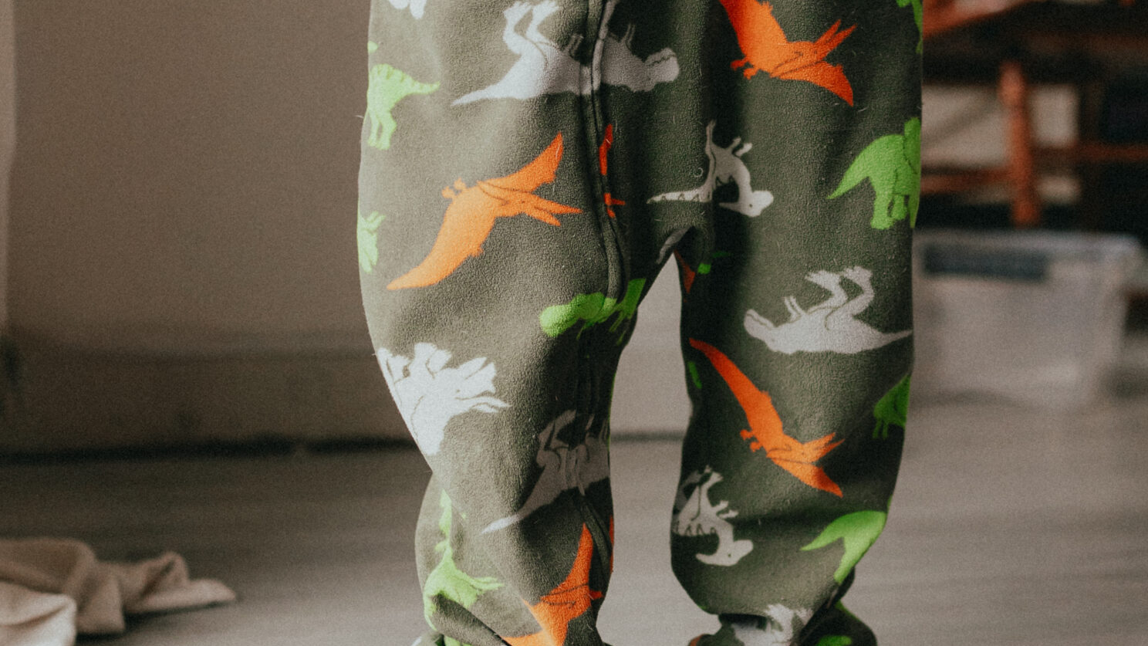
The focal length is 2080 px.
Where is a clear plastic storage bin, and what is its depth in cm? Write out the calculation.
Pixel: (1019, 313)
Endpoints: (915, 321), (1124, 306)
Size in pixels = √((1124 − 915)² + (321 − 306)²) = 210 px
True size ≈ 17.1 cm
Distance from the camera = focal length × true size ÷ size in pixels = 2080 × 17.1 ÷ 210 = 169.4 cm
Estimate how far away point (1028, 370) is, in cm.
170.3
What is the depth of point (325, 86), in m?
1.349
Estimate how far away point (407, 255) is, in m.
0.767
